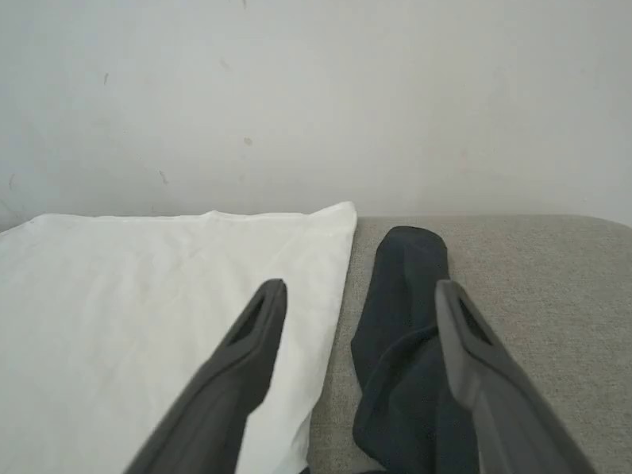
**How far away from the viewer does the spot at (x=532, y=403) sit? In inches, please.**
2.6in

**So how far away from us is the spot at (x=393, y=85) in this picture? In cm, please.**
43.7cm

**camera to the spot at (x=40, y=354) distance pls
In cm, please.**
26.0cm

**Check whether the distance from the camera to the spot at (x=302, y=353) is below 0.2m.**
no

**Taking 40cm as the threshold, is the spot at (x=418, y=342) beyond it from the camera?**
no

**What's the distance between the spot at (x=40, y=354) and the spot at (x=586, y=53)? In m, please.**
0.548m

